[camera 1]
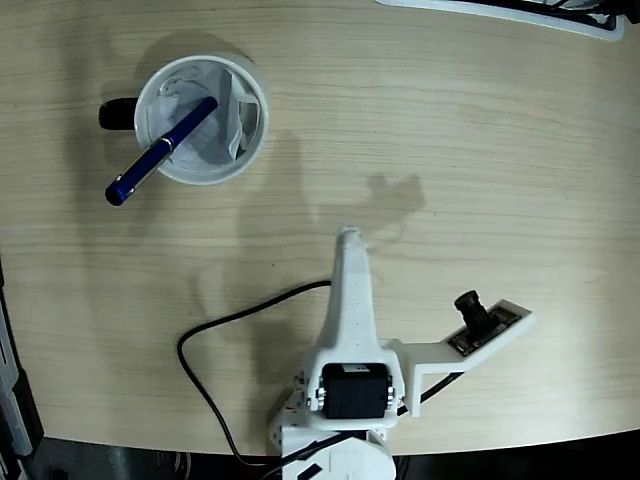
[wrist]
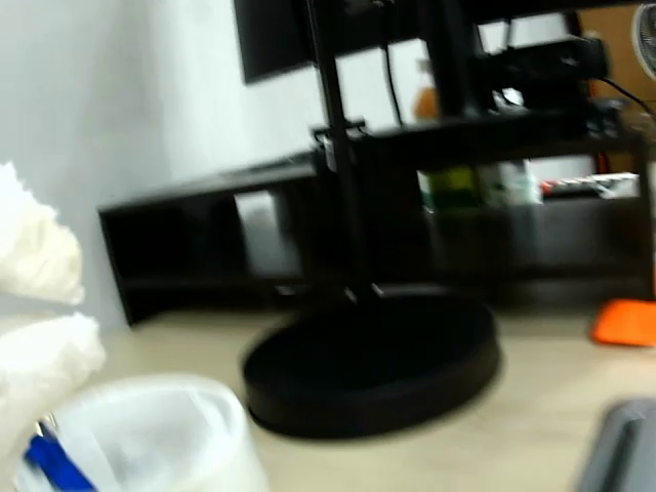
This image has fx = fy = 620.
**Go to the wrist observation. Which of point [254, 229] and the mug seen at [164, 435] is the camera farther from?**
point [254, 229]

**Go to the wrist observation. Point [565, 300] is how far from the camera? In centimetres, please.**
37.8 centimetres

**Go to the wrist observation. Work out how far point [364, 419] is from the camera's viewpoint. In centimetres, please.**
28.0 centimetres

